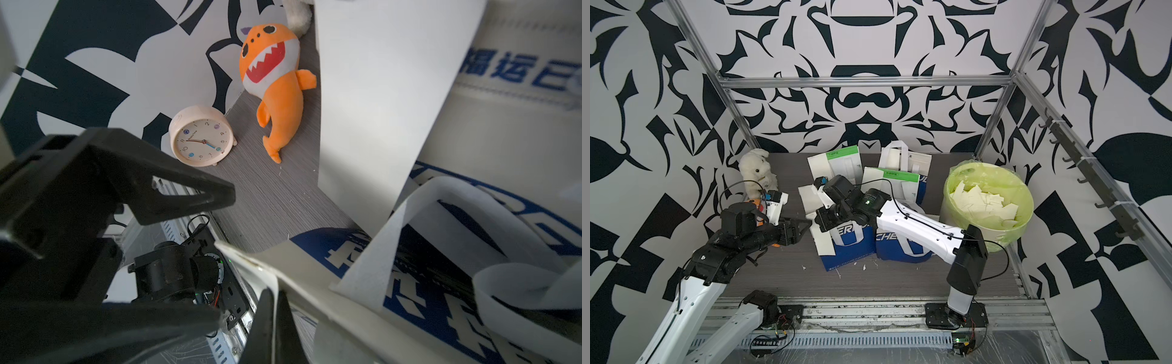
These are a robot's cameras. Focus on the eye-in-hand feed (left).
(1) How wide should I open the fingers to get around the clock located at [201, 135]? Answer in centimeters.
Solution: 12
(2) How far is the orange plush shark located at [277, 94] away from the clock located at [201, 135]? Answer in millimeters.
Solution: 171
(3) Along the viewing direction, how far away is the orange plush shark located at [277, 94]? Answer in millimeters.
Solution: 363
